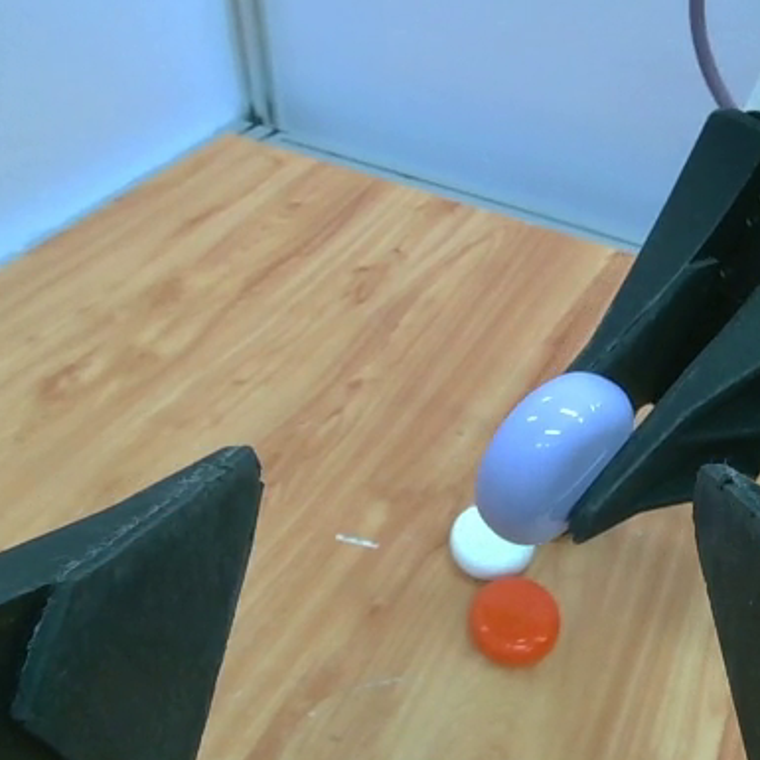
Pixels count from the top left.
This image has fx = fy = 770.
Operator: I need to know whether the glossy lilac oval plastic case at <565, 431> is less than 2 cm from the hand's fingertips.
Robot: No
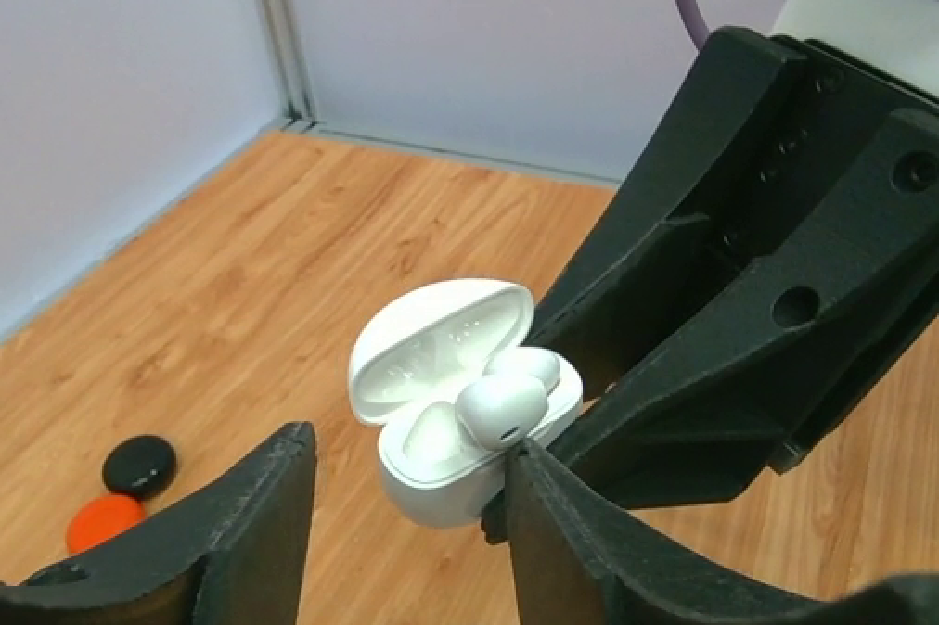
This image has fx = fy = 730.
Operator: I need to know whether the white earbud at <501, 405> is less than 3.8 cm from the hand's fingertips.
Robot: Yes
